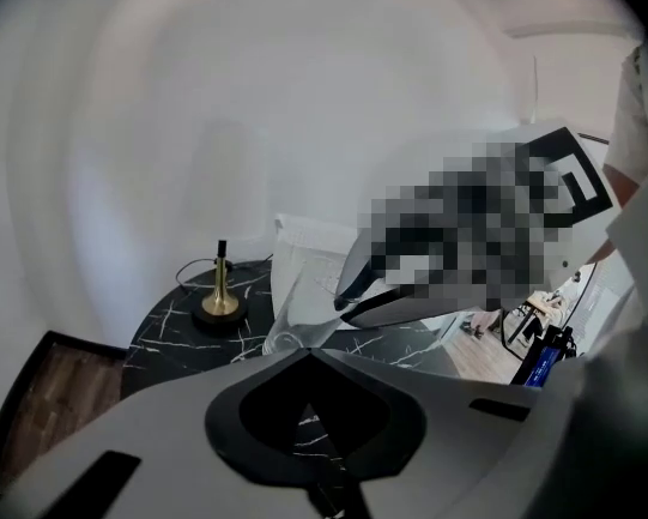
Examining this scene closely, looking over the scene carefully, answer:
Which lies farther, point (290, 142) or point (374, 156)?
point (374, 156)

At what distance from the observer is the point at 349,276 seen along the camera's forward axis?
0.135 metres

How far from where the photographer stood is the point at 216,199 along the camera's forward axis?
521 mm

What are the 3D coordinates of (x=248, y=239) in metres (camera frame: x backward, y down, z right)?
(-0.622, -0.075, -0.275)

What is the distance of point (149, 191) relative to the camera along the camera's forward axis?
0.418 metres

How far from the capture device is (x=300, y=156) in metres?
0.571

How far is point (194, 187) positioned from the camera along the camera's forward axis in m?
0.480

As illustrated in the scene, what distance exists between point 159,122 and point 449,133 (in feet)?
4.000

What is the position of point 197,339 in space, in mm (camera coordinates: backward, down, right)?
(-292, 162, -249)

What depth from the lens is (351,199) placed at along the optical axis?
0.703 meters

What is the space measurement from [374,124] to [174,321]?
89.0 cm

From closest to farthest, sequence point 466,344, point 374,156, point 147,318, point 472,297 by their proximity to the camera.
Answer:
point 472,297 < point 147,318 < point 374,156 < point 466,344

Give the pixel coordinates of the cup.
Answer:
(300, 293)

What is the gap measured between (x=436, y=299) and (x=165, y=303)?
50.1 cm

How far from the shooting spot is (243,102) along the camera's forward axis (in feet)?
1.386

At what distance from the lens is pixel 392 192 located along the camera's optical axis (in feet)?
2.456

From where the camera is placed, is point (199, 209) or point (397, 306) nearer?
point (397, 306)

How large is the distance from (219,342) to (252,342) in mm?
66
